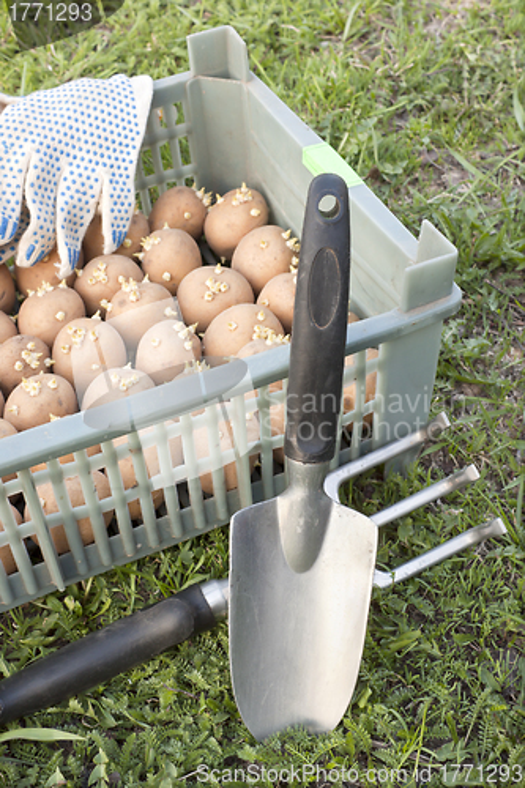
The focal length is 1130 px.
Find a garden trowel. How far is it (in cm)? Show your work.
Pixel: (306, 525)
Edge pixels: (282, 728), (330, 175)
Apparent span = √((330 - 282)² + (728 - 175)²) = 555 px
Real span ≈ 30.2 cm
Distance = focal length × real span / apparent span = 1130 × 30.2 / 555 = 61.5 cm
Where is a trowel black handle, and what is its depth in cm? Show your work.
Pixel: (319, 325)
Edge pixels: (309, 460), (331, 177)
Apparent span = √((331 - 309)² + (460 - 177)²) = 284 px
Real span ≈ 13.8 cm
Distance = focal length × real span / apparent span = 1130 × 13.8 / 284 = 54.9 cm
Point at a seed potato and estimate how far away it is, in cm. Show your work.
Pixel: (74, 503)
Edge pixels: (37, 542), (106, 476)
Apparent span = √((106 - 37)² + (542 - 476)²) = 95 px
Real span ≈ 5.5 cm
Distance = focal length × real span / apparent span = 1130 × 5.5 / 95 = 65.4 cm
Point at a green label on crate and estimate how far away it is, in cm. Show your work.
Pixel: (328, 163)
Edge pixels: (303, 148), (361, 182)
Apparent span = √((361 - 303)² + (182 - 148)²) = 67 px
Real span ≈ 4.1 cm
Distance = focal length × real span / apparent span = 1130 × 4.1 / 67 = 69.1 cm
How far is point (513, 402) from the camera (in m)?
0.782
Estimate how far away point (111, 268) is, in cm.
74.0
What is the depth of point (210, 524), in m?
0.690
